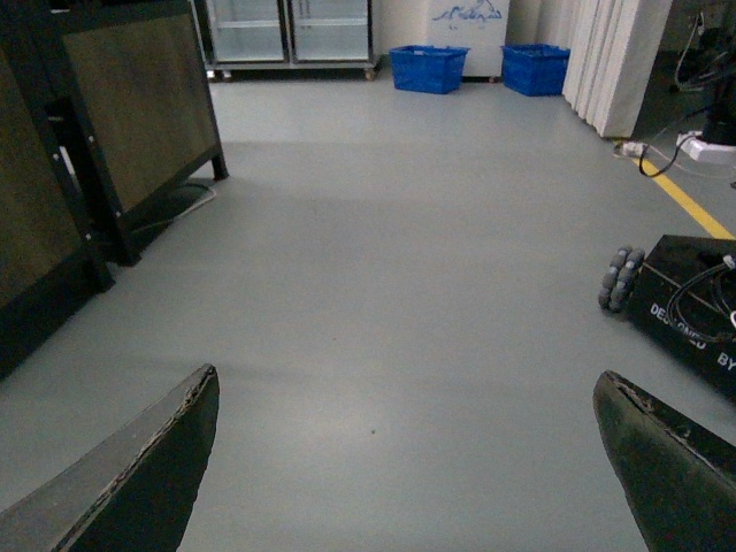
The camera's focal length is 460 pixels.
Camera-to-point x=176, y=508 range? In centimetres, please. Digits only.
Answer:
8.3
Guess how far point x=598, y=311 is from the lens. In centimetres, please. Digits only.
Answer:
104.0
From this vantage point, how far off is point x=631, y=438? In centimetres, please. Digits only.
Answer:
8.5
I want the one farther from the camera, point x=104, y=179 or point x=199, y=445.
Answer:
point x=104, y=179
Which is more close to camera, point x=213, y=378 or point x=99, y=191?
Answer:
point x=213, y=378
